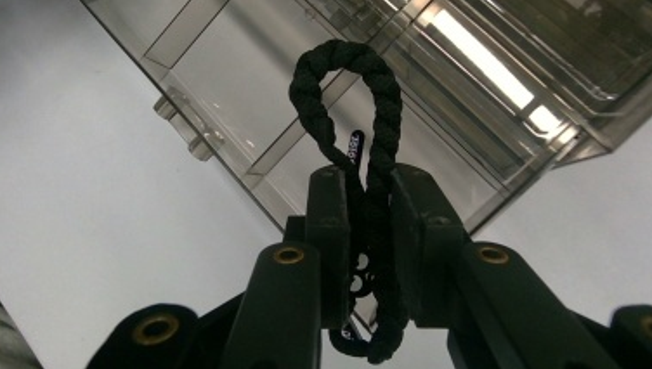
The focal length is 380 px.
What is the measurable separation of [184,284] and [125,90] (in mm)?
136

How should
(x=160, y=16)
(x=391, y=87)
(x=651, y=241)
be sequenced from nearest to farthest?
(x=391, y=87), (x=651, y=241), (x=160, y=16)

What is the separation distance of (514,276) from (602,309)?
0.566 ft

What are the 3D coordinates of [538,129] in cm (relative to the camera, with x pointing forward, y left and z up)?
(19.6, -11.3, 3.0)

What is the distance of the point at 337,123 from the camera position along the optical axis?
22.6cm

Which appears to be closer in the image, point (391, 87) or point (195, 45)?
point (391, 87)

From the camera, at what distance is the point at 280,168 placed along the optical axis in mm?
231

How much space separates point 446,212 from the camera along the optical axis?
3.04 inches

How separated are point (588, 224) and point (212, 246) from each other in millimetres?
213

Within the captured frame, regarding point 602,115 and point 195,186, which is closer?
point 602,115

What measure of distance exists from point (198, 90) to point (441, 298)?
8.38 inches

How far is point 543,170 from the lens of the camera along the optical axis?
4.39 inches

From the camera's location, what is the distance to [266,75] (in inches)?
9.23

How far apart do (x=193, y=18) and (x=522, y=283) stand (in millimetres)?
163

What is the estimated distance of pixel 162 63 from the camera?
0.17 metres

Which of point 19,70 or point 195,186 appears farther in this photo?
point 19,70

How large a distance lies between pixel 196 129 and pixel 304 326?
11.0cm

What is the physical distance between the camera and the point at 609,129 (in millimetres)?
102

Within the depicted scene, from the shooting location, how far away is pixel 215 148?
0.15 m

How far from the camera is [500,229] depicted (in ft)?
0.66

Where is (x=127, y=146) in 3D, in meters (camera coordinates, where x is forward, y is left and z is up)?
(0.253, 0.131, 0.025)

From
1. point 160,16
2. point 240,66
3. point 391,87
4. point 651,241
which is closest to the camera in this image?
point 391,87

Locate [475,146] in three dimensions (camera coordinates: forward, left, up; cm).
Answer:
(20.4, -8.3, 2.1)
